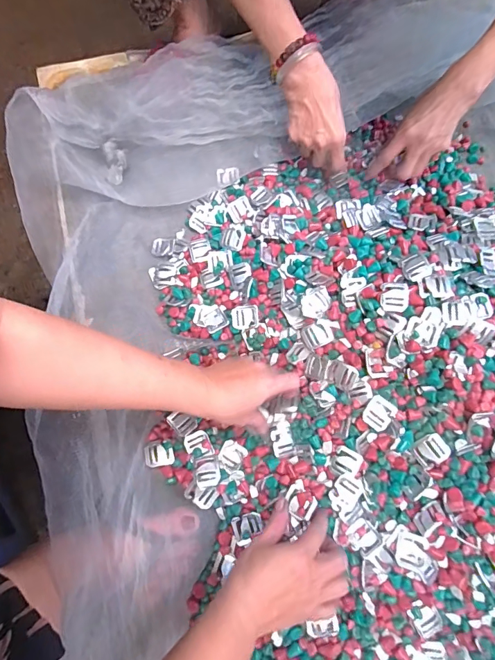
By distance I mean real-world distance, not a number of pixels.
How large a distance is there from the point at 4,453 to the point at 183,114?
0.583m

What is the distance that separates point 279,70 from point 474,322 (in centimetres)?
37.7

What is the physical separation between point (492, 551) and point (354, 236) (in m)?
0.389

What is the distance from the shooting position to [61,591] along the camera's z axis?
366mm

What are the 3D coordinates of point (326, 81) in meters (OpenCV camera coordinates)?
(0.098, -0.307, 0.496)

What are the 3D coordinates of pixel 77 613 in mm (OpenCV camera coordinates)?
(-152, 254, 359)

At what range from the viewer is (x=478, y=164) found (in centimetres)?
63.0

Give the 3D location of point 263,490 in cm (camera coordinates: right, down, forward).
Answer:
(1.8, 18.7, 46.8)

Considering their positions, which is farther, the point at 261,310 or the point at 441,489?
the point at 261,310

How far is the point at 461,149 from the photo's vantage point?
631 millimetres

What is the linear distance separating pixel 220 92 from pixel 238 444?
48.7 centimetres

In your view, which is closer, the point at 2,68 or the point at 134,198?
the point at 134,198

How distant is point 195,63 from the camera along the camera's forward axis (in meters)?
0.575

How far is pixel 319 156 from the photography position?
0.548 metres

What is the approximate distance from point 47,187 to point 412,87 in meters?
0.568

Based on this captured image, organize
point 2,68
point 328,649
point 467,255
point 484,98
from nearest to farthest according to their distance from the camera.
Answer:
1. point 328,649
2. point 467,255
3. point 484,98
4. point 2,68

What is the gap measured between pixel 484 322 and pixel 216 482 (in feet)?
1.159

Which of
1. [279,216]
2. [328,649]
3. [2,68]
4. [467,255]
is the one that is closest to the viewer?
[328,649]

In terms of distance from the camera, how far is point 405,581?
436 millimetres

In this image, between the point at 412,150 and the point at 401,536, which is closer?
the point at 401,536

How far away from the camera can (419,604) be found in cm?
43.4

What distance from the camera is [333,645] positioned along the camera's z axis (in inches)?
16.86

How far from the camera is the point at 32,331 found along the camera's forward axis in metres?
0.306
